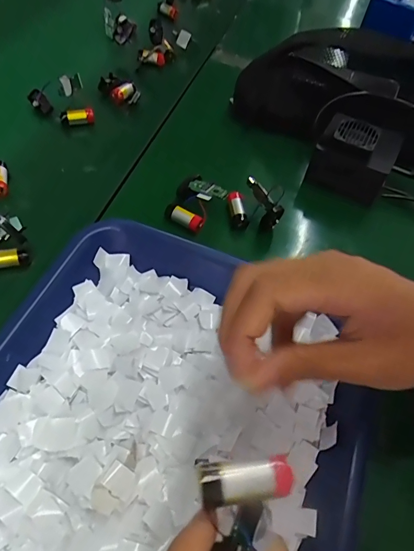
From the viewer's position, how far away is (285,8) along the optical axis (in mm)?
807

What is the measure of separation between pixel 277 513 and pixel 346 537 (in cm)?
5.3

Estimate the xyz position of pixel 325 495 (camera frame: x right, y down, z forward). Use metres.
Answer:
(0.075, 0.140, 0.243)

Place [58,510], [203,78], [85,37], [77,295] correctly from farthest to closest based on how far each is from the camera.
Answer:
[203,78] > [85,37] > [77,295] > [58,510]

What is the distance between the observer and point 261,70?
438 millimetres

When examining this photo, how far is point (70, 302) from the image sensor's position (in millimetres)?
300

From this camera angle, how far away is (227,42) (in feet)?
1.877

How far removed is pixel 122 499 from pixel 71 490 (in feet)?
0.104

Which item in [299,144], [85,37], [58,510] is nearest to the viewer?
[58,510]

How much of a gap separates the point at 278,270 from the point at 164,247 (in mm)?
153

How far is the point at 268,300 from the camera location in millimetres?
178

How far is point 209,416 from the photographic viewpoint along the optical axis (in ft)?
0.840

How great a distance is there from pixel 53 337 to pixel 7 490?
0.100 m

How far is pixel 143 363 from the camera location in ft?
0.903

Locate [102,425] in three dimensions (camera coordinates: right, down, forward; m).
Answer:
(-0.068, 0.098, 0.250)

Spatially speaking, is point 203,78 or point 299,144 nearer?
point 299,144

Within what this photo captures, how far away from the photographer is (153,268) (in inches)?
12.96

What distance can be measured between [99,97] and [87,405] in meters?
0.383

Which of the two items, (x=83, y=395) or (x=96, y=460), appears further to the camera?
(x=83, y=395)

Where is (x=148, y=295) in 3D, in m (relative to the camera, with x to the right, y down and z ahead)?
(-0.047, 0.016, 0.311)

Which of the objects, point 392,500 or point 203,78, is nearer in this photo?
point 392,500

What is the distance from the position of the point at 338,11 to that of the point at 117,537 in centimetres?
140.6

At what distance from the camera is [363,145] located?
0.370 meters
